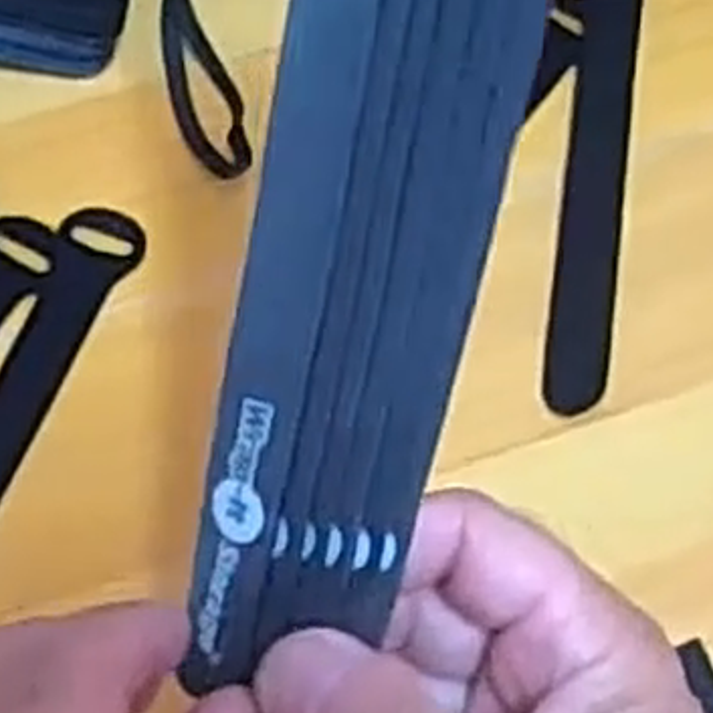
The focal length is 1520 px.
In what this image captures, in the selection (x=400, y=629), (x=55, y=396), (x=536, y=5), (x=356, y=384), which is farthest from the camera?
(x=55, y=396)

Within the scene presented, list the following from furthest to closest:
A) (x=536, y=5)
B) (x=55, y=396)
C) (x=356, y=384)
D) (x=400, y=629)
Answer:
(x=55, y=396) → (x=400, y=629) → (x=356, y=384) → (x=536, y=5)

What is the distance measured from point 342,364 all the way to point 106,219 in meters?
0.201

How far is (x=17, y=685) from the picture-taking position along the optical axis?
0.268 m

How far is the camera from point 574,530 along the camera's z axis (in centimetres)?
42.6

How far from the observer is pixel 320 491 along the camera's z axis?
302mm

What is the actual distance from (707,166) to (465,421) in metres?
0.121

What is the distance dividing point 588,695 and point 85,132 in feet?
0.901

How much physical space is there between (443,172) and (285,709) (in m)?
0.112

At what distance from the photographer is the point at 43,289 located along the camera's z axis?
460 millimetres

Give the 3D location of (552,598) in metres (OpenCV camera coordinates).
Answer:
(0.040, 0.050, 0.314)

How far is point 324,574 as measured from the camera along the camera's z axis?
0.308 m

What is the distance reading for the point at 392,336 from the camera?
11.43 inches

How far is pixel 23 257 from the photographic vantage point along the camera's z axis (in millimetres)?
464

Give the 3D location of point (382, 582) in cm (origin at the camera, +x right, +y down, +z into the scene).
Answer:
(0.5, 4.6, 30.9)

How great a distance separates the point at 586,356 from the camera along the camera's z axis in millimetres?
453

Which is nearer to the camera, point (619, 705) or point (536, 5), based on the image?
point (536, 5)

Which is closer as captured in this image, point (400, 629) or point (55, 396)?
point (400, 629)

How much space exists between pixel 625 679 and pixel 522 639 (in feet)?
0.075

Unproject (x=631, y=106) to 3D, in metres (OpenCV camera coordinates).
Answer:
(0.090, -0.082, 0.499)

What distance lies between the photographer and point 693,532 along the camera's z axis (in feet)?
1.389

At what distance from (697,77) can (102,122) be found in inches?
7.80
